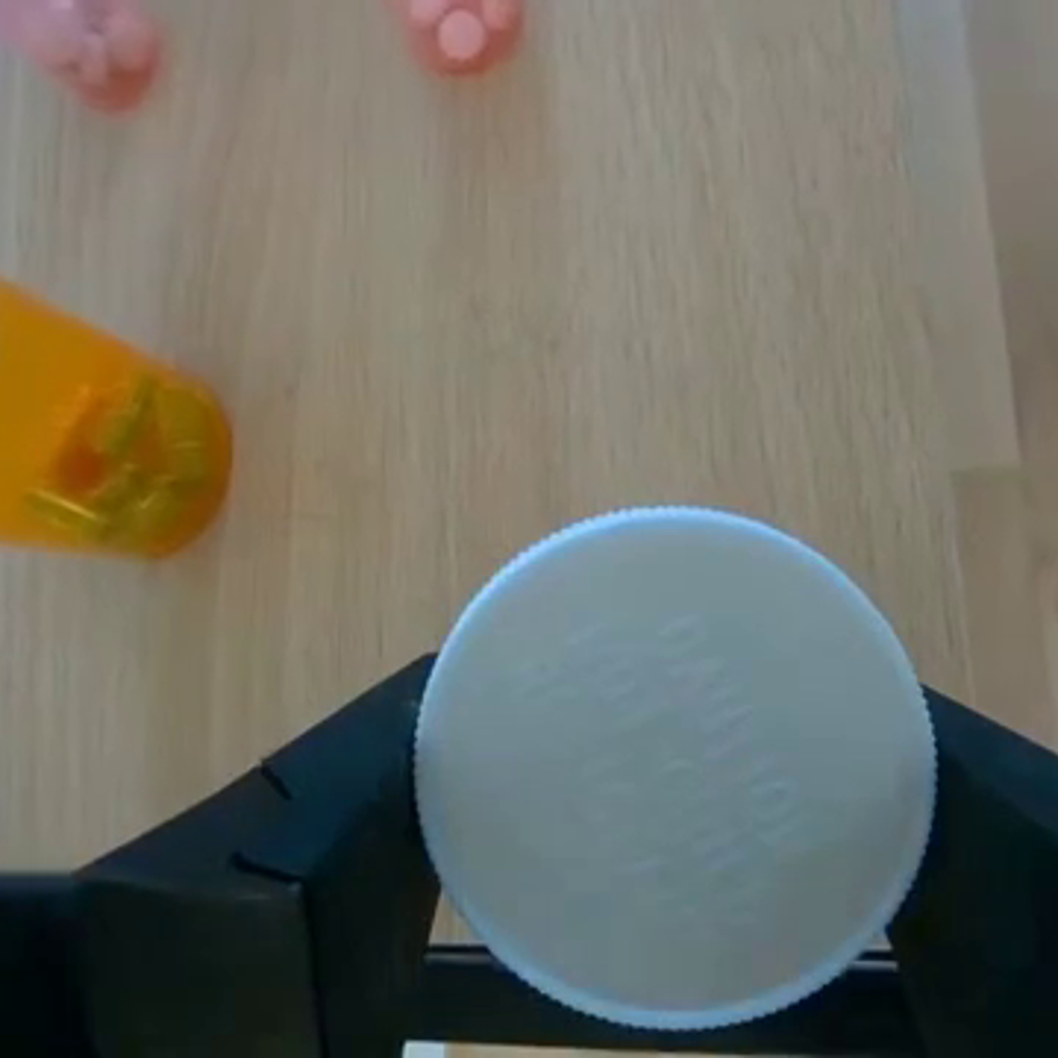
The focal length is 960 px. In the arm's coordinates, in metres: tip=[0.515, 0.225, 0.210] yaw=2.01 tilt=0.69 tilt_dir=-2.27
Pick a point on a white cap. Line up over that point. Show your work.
White cap: pixel (674, 771)
Going straight down, the gripper lands at: (659, 705)
Gap right in the picture ≈ 0.007 m
Gap up in the picture ≈ -0.009 m
Picture right, in the arm's axes = (cos(yaw), sin(yaw)) = (cos(2.01), sin(2.01)) = (-0.425, 0.905)
Picture up, in the arm's axes = (-sin(yaw), cos(yaw)) = (-0.905, -0.425)
Move = gap right × picture right + gap up × picture up = 0.007 × (-0.425, 0.905) + (-0.009) × (-0.905, -0.425) = (0.005, 0.010) m
Target = tip + move = (0.515, 0.225) + (0.005, 0.010) = (0.520, 0.235) m
Distance to move = √(0.005² + 0.010²) = 0.011 m
Lined up to begin with (within 0.02 m)? 0.011 < 0.02, so yes
